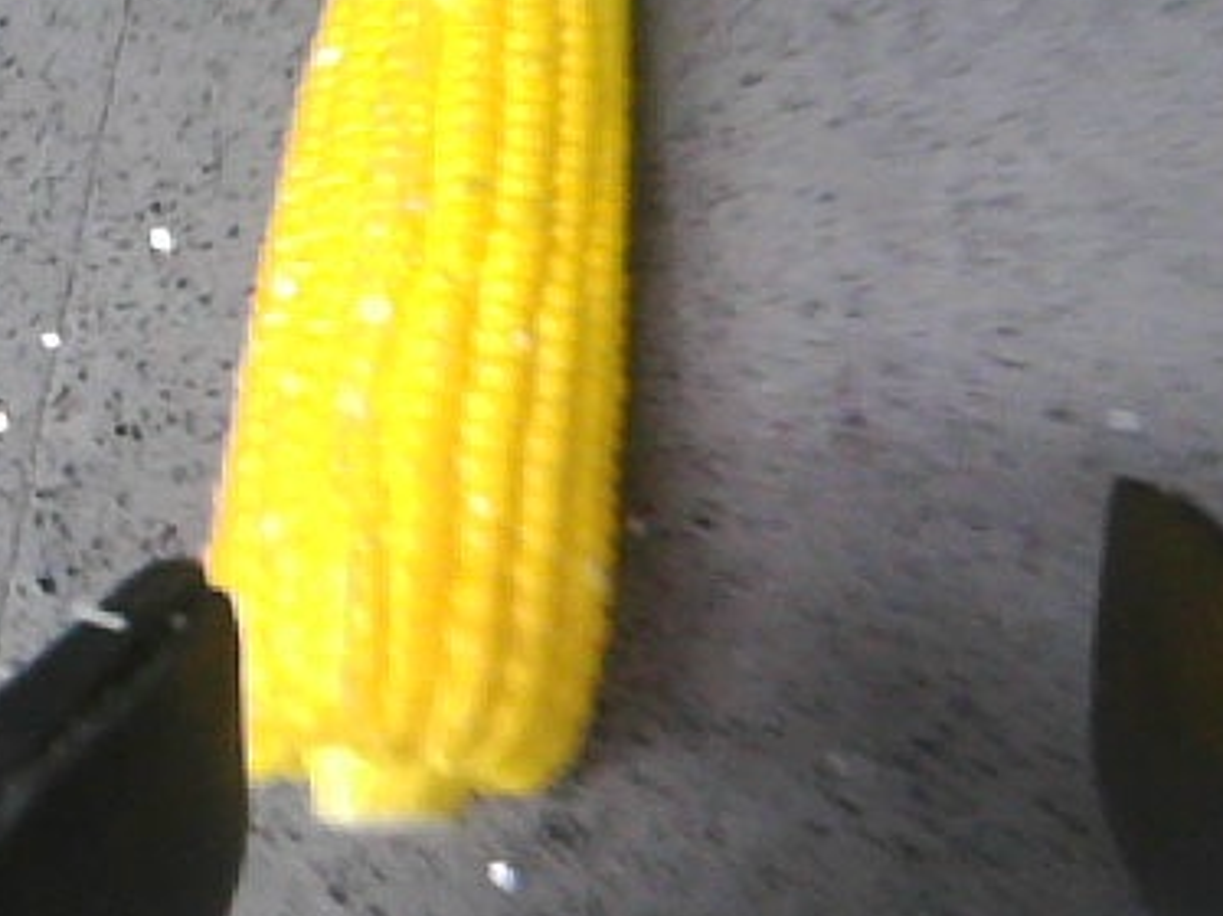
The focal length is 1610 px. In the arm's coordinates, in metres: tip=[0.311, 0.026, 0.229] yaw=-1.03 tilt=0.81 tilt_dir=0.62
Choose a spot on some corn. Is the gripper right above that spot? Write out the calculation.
Corn: at (413, 508)
Where the gripper would land: (756, 824)
Error right in the picture ≈ -0.037 m
Error up in the picture ≈ 0.032 m
Picture right, in the arm's axes = (cos(yaw), sin(yaw)) = (cos(-1.03), sin(-1.03)) = (0.515, -0.857)
Picture up, in the arm's axes = (-sin(yaw), cos(yaw)) = (0.857, 0.515)
Move = error right × picture right + error up × picture up = -0.037 × (0.515, -0.857) + 0.032 × (0.857, 0.515) = (0.008, 0.048) m
Goal = tip + move = (0.311, 0.026) + (0.008, 0.048) = (0.319, 0.074) m
Distance to move = √(0.008² + 0.048²) = 0.049 m
Lined up (within 0.02 m)? 0.049 ≥ 0.02, so no
